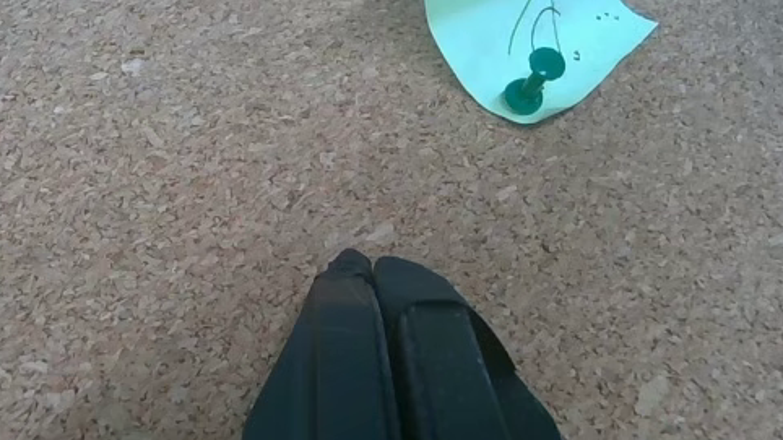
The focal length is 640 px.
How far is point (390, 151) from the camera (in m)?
0.120
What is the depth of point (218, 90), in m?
0.125
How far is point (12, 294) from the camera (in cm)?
10.1
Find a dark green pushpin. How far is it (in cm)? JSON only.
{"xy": [523, 94], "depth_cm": 12.4}
